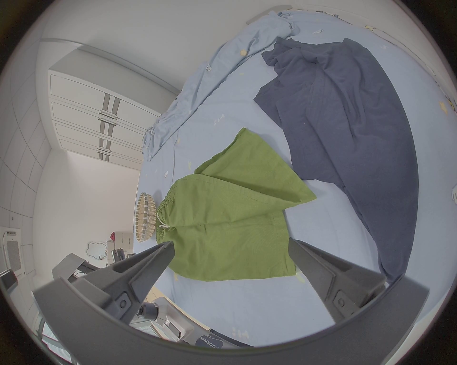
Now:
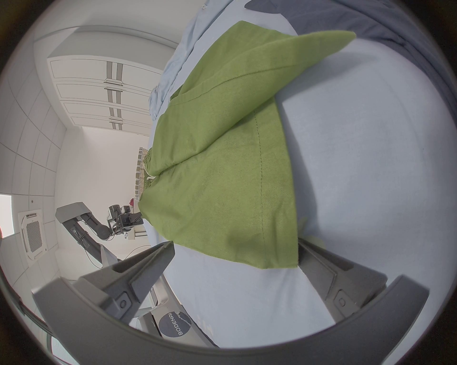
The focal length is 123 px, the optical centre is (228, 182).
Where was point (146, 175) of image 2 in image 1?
[159, 223]
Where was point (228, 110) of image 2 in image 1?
[259, 208]
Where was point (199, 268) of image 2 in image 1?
[236, 290]
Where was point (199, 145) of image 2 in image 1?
[234, 218]
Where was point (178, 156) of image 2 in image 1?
[213, 221]
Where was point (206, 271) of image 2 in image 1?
[244, 290]
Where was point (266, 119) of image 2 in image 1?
[278, 216]
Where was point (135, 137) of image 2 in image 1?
[120, 170]
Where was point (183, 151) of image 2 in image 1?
[218, 217]
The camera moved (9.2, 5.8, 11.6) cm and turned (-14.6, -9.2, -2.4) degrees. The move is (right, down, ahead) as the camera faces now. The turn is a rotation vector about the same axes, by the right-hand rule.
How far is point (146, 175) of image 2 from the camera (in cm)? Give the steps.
Same point in image 1: (159, 223)
Lens distortion: too large to triangulate
Depth by eye ≈ 40.4 cm
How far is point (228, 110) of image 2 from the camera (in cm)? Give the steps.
Same point in image 1: (259, 208)
Lens distortion: too large to triangulate
Depth by eye ≈ 9.6 cm
